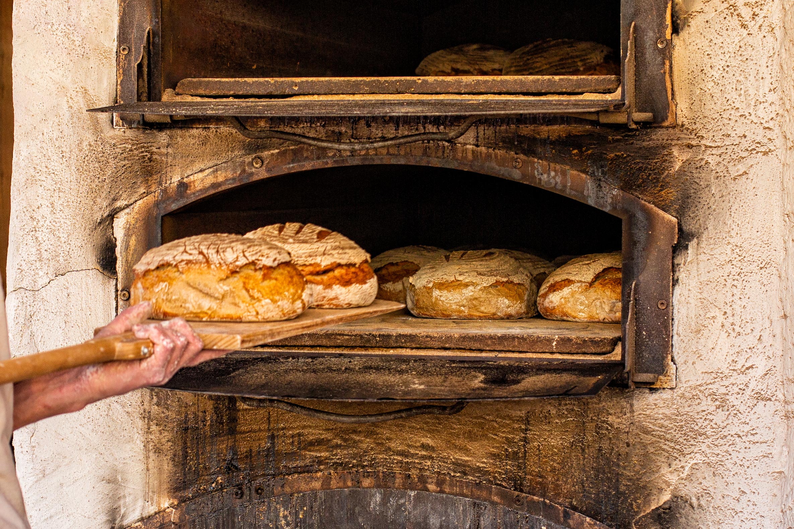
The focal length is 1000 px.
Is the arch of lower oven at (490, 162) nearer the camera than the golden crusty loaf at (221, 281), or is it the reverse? The golden crusty loaf.
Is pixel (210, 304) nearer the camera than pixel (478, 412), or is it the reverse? Pixel (210, 304).
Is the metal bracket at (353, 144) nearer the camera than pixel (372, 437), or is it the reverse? The metal bracket at (353, 144).
